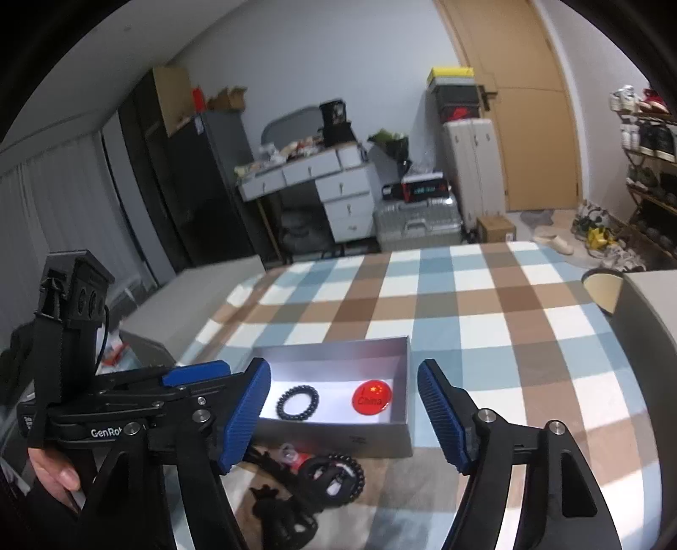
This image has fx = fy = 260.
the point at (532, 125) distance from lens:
126.2 cm.
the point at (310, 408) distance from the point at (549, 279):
40.1 cm.
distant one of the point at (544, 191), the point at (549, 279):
The point at (544, 191).
